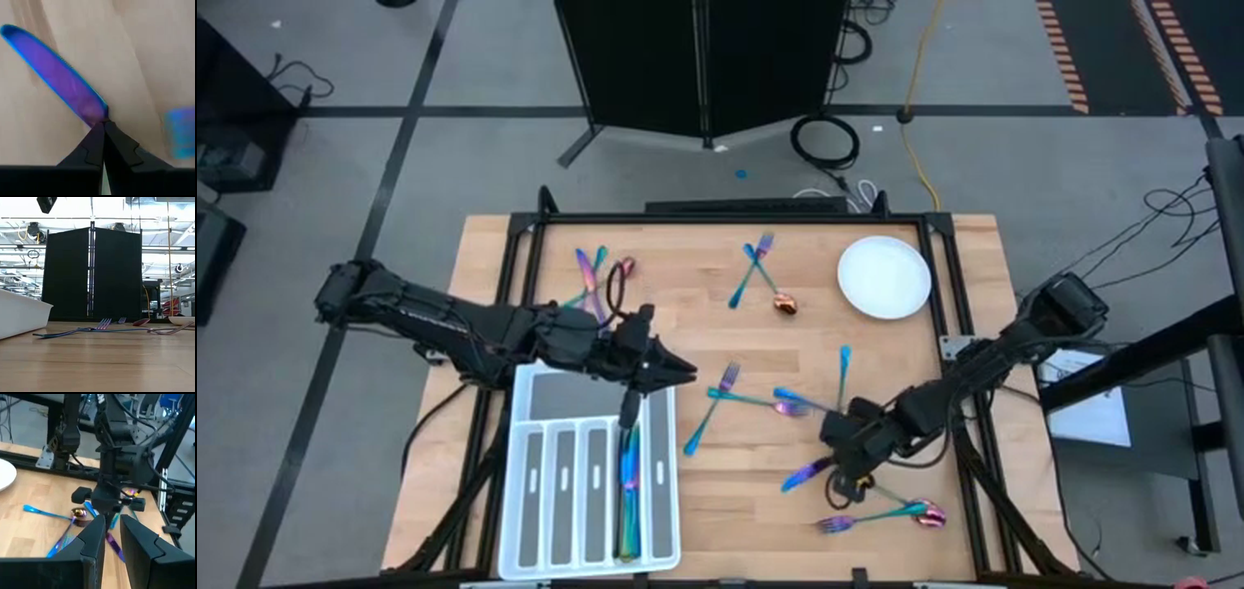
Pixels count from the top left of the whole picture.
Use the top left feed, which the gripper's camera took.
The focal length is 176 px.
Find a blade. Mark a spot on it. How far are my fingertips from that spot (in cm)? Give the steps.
Where the fingertips would meet: pixel (103, 128), depth ≈ 10.9 cm
Blade: pixel (51, 73), depth ≈ 10.7 cm
Forward = object depth - fingertip depth = 10.7 - 10.9 = -0.2 cm
Right of the fingertips ≈ -3.2 cm
Down from the fingertips ≈ -3.4 cm
Straight-line distance = sqrt(forward^2 + right^2 + down^2) = sqrt((-0.2)^2 + (-3.2)^2 + (-3.4)^2) = 4.7 cm
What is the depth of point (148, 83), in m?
0.098
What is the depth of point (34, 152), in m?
0.116
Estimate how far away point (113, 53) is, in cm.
10.2
